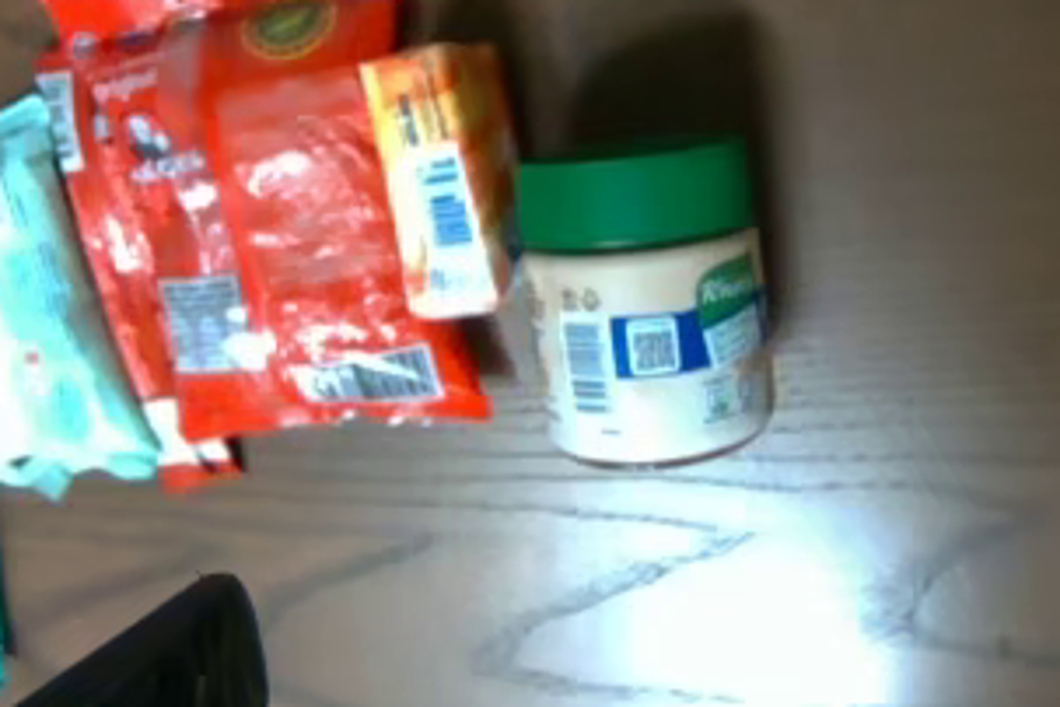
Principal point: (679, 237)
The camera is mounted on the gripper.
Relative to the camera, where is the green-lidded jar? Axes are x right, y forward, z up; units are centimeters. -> (-1.0, 29.1, 0.3)
